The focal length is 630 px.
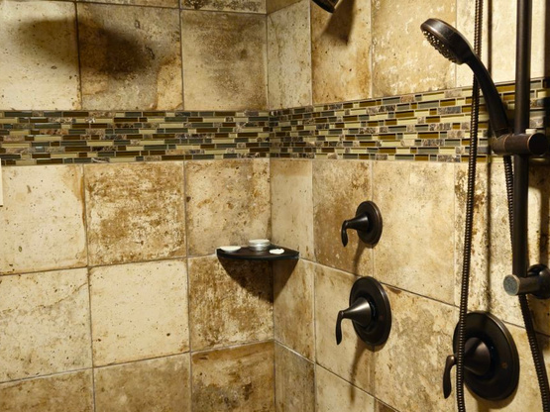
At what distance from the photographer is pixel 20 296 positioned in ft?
6.09

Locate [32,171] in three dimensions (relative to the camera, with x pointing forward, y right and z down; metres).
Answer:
(1.83, -0.71, -0.10)

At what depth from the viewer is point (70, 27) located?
6.10 feet

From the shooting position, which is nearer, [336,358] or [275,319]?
[336,358]

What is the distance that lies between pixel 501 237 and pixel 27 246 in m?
1.33

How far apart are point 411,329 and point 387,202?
306mm

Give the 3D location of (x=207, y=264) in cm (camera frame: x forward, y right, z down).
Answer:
(208, -22, 19)

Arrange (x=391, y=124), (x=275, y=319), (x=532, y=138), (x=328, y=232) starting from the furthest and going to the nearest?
(x=275, y=319) > (x=328, y=232) > (x=391, y=124) > (x=532, y=138)

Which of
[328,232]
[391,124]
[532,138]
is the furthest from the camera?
[328,232]

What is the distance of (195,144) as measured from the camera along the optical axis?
2.03 m

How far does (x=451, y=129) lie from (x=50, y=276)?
1.25 metres

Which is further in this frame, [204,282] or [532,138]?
[204,282]

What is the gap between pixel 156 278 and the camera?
2013mm

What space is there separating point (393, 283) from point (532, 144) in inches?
23.5

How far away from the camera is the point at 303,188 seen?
1922 millimetres

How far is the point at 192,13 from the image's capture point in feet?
6.58

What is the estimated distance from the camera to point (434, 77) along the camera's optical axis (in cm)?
136

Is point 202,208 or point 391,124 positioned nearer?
point 391,124

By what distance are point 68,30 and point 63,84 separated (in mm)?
162

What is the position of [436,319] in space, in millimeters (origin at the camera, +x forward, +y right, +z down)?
(1396, 358, 251)

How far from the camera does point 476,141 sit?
1161 mm

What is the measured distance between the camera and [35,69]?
5.99 ft

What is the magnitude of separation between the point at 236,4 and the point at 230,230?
2.44 feet
